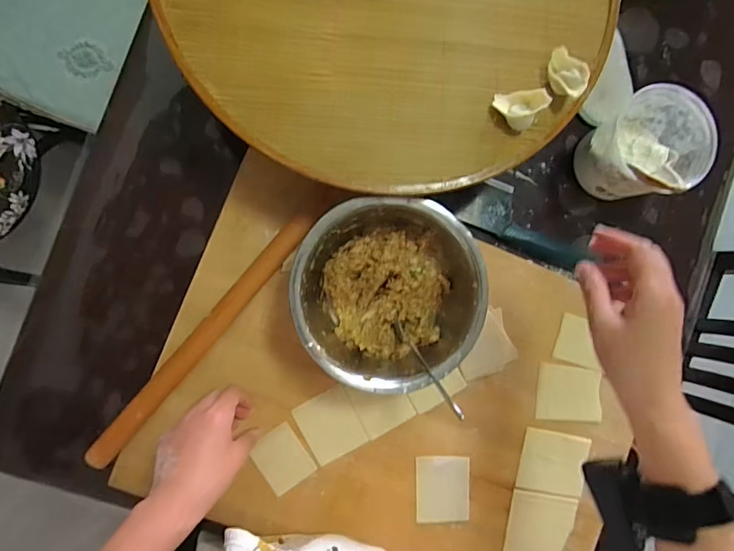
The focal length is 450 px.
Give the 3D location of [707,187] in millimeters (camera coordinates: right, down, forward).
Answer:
(458, -119, 602)

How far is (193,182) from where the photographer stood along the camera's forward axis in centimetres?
53.7

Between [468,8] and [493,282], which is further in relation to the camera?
[493,282]

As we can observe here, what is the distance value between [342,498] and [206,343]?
240 mm

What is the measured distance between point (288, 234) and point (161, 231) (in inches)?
6.17

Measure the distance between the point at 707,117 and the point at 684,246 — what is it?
180 millimetres

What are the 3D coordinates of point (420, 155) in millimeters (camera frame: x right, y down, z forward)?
(51, -113, 424)

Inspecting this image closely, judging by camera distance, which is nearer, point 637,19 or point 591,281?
point 591,281

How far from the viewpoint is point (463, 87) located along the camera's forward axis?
1.413 ft

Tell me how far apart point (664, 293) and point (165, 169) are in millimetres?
519

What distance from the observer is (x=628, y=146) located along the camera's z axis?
1.786 feet

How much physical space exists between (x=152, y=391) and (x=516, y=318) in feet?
1.41

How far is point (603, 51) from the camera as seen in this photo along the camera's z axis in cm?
45.7

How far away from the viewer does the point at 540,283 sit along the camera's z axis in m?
0.54

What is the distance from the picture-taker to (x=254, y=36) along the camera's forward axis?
1.370 ft

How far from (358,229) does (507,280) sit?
200 mm

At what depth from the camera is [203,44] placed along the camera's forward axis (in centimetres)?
41.0

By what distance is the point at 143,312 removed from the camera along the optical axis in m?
0.51

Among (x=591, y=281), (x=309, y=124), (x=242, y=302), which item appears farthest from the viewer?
(x=242, y=302)

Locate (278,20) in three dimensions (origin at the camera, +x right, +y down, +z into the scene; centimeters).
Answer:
(-8.3, -23.9, 42.0)

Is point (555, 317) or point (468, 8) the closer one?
point (468, 8)

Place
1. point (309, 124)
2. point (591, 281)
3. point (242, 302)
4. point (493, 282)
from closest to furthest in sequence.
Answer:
point (591, 281)
point (309, 124)
point (242, 302)
point (493, 282)

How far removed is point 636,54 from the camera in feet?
1.96
